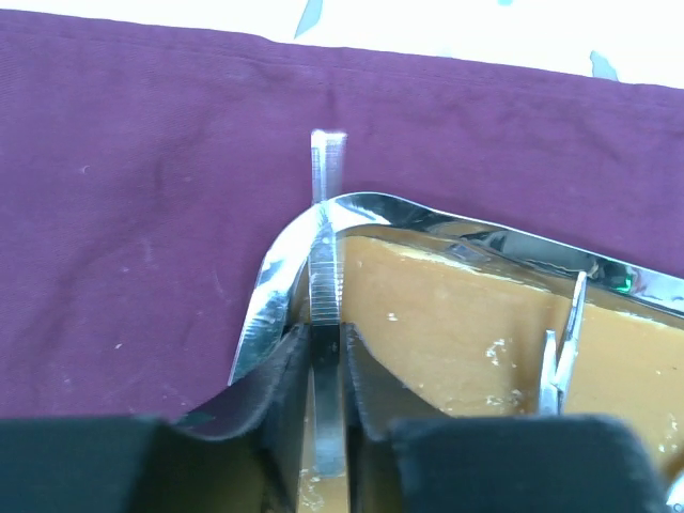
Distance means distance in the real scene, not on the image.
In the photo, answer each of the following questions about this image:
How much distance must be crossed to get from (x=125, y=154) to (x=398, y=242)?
100mm

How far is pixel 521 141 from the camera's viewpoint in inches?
6.02

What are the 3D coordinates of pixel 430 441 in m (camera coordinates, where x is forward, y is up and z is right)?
(0.032, -0.014, 0.006)

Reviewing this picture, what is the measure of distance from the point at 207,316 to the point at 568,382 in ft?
0.46

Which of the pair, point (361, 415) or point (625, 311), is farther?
point (625, 311)

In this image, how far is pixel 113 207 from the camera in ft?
0.47

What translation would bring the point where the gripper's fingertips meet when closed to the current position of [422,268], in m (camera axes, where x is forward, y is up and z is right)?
(0.004, 0.021, 0.035)

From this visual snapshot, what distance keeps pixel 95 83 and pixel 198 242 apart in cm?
6.3

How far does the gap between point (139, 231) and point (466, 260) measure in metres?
0.12

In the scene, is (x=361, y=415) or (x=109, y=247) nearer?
(x=361, y=415)

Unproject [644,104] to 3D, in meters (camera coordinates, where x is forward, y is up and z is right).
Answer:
(0.155, 0.059, 0.112)

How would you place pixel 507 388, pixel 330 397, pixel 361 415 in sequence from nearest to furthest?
1. pixel 361 415
2. pixel 330 397
3. pixel 507 388

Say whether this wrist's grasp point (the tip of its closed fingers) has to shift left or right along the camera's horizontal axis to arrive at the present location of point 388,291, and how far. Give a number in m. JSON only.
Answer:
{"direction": "right", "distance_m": 0.022}

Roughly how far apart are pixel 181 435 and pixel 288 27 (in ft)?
0.48

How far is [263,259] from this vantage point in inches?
5.89

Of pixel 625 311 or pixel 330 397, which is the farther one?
pixel 625 311

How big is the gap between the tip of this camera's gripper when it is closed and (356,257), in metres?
0.03

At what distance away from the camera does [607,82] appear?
0.15 metres

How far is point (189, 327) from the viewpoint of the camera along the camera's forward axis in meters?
0.15

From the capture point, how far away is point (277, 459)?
0.07 meters

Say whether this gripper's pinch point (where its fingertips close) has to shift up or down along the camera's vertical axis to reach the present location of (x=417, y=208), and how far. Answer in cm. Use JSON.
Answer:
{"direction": "up", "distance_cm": 4.2}

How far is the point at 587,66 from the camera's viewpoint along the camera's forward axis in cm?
15.4

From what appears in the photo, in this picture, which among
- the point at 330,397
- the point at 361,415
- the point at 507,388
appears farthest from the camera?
the point at 507,388

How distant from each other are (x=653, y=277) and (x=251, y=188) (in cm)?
15.1

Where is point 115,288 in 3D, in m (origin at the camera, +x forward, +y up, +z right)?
(0.147, -0.010, -0.083)

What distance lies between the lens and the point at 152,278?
148 millimetres

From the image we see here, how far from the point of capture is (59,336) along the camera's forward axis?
147 mm
